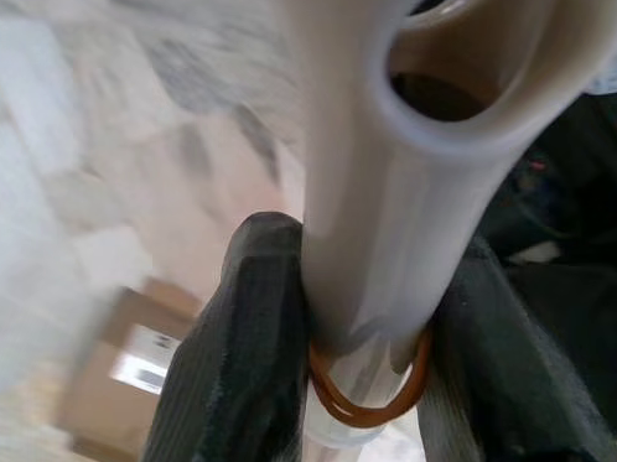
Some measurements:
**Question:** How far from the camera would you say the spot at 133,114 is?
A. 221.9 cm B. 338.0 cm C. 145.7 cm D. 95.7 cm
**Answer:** D

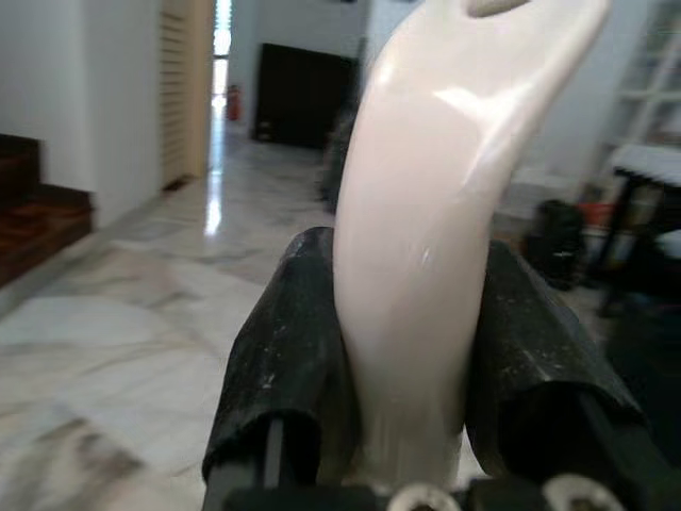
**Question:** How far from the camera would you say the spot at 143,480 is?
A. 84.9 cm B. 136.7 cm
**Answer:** A

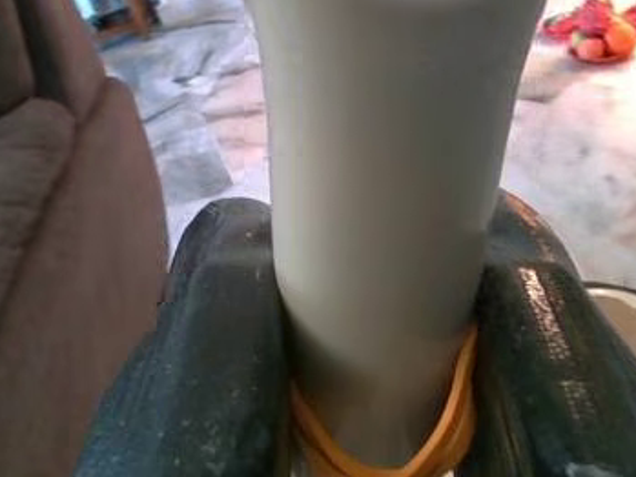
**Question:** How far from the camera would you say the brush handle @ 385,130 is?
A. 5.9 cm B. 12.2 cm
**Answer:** A

